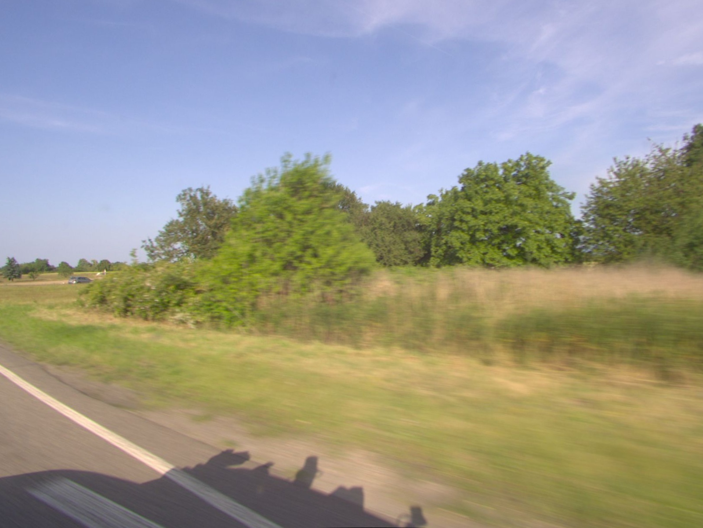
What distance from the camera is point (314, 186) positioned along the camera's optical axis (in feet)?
42.6

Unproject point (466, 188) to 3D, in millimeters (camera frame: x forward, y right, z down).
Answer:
(37388, 10085, -6286)

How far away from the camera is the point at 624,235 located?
30570mm

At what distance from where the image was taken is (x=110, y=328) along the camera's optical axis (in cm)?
1145

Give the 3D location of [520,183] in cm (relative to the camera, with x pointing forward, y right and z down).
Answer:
(3865, 1542, -702)

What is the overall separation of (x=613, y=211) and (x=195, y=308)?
29823 millimetres

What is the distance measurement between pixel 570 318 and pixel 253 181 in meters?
9.24

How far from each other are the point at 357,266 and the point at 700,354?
8.94m

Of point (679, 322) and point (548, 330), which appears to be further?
point (548, 330)

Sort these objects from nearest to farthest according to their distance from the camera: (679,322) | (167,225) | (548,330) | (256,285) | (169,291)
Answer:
(679,322)
(548,330)
(256,285)
(169,291)
(167,225)

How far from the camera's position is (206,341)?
365 inches

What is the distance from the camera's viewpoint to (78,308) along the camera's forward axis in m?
18.7

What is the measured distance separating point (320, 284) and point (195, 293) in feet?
17.5

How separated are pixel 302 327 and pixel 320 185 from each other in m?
4.55

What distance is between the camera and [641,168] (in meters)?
31.6

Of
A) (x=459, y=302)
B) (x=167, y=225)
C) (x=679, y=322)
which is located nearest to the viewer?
(x=679, y=322)

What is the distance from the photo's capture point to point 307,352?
782 centimetres

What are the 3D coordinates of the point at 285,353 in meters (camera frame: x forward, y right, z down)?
(8.13, -1.24, 1.61)

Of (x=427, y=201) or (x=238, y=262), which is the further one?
(x=427, y=201)

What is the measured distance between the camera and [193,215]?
26.3m

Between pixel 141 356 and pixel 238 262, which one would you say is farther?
pixel 238 262

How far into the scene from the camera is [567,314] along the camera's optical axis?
6.60m

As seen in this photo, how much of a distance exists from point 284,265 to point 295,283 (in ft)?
2.00
